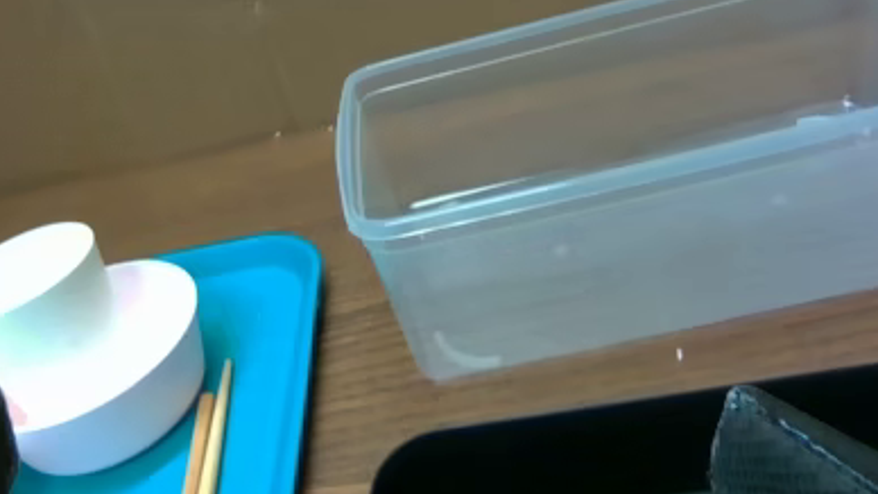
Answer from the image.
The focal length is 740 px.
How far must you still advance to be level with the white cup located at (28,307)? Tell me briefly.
7.7 inches ahead.
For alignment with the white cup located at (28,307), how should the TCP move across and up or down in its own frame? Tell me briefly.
It's 5.8 inches left and 4.9 inches down.
